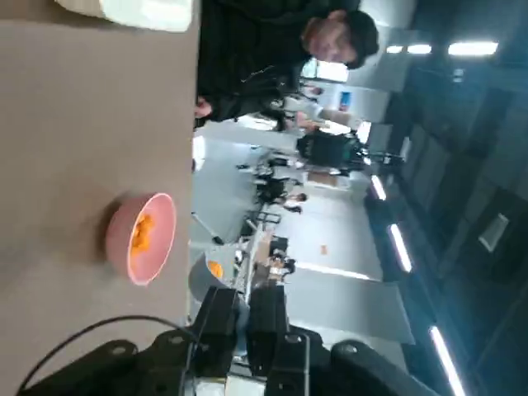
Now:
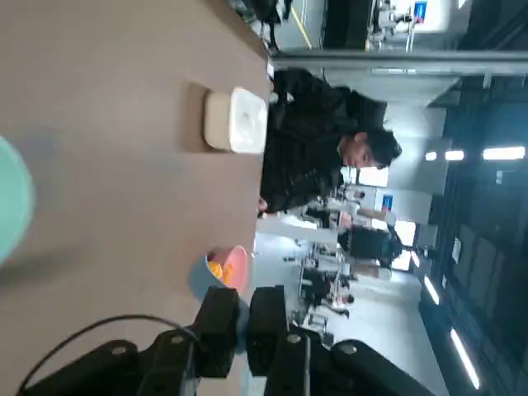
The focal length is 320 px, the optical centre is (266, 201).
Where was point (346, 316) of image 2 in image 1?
[299, 213]
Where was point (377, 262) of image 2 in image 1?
[337, 171]
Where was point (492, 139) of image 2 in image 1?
[461, 33]
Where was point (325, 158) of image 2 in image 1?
[286, 48]
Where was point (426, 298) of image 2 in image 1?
[372, 193]
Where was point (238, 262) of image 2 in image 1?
[162, 216]
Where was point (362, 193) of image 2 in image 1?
[320, 89]
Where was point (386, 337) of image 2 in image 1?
[333, 230]
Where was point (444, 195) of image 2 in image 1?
[401, 93]
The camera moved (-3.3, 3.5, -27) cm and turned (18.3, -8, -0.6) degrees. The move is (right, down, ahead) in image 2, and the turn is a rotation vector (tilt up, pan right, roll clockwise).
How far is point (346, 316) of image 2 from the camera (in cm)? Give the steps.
In image 1: (299, 213)
Lens distortion: small
Corrected for the turn = (299, 213) rotated by (-18.3, 8, 0.6) degrees = (349, 323)
Disparity in y = 323 - 316 = 7 px, too small to triangulate
Depth by eye ≈ 755.1 cm
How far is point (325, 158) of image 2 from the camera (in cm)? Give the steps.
In image 1: (286, 48)
Lens distortion: small
Corrected for the turn = (286, 48) rotated by (-18.3, 8, 0.6) degrees = (329, 159)
Disparity in x = 329 - 325 = 4 px, too small to triangulate
Depth by eye ≈ 162.3 cm
